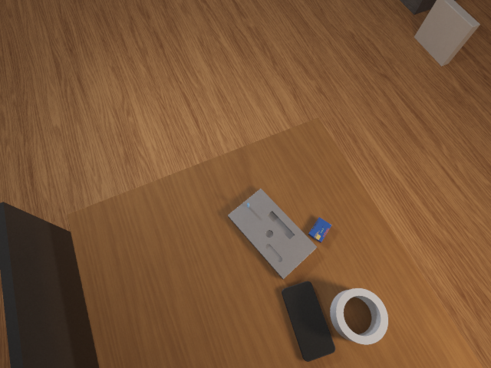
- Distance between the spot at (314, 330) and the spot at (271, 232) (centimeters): 23
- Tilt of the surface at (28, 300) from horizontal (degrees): 90
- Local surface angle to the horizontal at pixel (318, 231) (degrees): 0
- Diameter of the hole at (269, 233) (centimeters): 2
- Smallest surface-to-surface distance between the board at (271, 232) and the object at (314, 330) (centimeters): 2
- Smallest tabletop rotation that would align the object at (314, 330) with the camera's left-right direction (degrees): 73
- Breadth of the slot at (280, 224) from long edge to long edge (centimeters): 2
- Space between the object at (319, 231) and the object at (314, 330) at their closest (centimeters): 10
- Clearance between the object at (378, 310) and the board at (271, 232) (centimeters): 10
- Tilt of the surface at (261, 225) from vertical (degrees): 90
